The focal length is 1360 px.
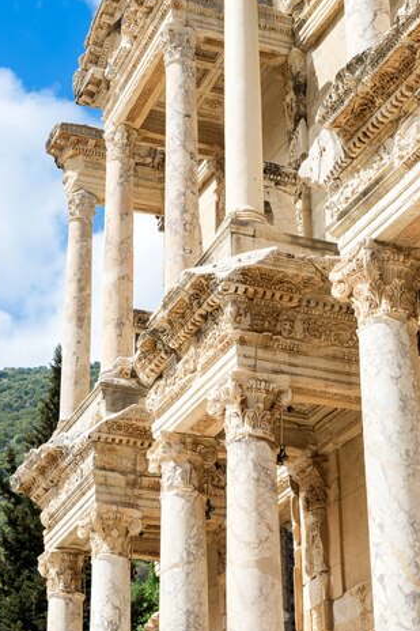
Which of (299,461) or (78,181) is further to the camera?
(78,181)

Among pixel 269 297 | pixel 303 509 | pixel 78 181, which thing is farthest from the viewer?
pixel 78 181

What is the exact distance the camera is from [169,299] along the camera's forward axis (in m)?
16.2

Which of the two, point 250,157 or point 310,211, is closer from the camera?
point 250,157

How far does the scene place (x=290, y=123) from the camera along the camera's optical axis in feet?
68.5

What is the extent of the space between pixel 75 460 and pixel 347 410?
4.48 metres

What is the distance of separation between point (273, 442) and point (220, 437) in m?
2.46

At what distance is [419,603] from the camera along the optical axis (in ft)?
35.8

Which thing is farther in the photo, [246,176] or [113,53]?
[113,53]

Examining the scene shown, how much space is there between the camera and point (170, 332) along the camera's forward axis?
16731mm

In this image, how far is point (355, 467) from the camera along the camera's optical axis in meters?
18.3

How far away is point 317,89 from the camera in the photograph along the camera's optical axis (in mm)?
20428

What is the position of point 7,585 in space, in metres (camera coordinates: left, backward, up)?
(5.42, -36.31, -7.22)

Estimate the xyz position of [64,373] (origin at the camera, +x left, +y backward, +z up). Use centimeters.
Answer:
(243, -2261, -96)

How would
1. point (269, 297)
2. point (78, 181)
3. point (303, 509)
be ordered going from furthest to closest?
point (78, 181) > point (303, 509) > point (269, 297)

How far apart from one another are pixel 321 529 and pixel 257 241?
491cm

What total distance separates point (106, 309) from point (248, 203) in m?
5.24

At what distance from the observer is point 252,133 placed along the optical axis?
53.8 feet

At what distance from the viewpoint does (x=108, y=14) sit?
2246 centimetres

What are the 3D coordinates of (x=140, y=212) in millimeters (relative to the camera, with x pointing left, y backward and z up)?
(1298, -25385, 1922)

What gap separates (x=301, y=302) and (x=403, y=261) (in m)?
3.30

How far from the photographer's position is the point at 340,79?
12171 millimetres

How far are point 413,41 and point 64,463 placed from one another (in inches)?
436
